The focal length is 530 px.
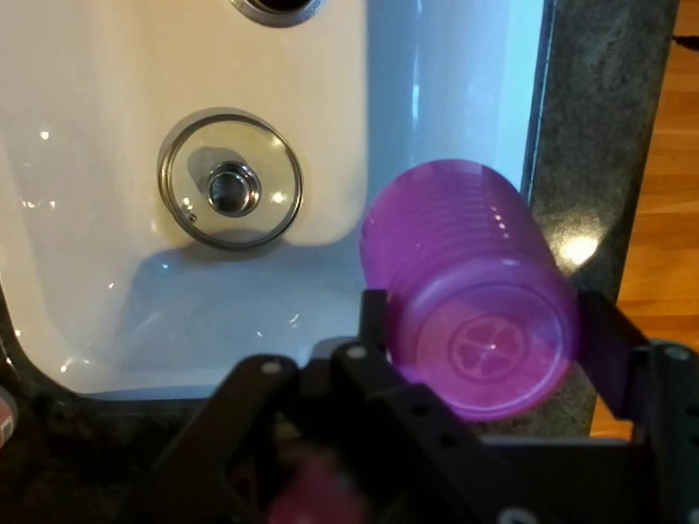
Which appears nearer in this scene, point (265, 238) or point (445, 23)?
point (445, 23)

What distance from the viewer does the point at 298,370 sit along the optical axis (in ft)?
0.40

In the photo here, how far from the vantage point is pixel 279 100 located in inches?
22.94

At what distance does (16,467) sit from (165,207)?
28.8cm

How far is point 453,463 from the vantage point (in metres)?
0.08

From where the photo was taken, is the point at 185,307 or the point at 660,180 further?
the point at 660,180

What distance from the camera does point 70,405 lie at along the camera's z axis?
471 mm

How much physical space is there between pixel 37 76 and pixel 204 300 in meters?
0.26

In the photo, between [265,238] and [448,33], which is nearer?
[448,33]

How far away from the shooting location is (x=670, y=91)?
1184 mm

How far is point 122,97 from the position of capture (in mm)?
560

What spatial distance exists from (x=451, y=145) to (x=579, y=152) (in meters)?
0.14

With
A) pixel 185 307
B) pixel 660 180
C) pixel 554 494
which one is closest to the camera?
pixel 554 494

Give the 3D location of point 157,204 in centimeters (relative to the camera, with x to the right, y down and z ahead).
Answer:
(-21.4, -6.5, 61.2)

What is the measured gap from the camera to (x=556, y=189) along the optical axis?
0.39 meters

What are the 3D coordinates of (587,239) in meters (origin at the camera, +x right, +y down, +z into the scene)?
(0.187, -0.018, 0.408)

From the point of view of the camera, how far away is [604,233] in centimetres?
40.6

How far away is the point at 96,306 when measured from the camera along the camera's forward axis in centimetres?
54.3

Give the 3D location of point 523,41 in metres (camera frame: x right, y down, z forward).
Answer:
(0.123, -0.156, 0.372)

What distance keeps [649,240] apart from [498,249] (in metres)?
1.39

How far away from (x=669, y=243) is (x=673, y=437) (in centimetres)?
147.2

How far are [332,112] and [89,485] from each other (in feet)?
1.44

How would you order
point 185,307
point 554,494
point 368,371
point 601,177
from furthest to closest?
1. point 185,307
2. point 601,177
3. point 368,371
4. point 554,494
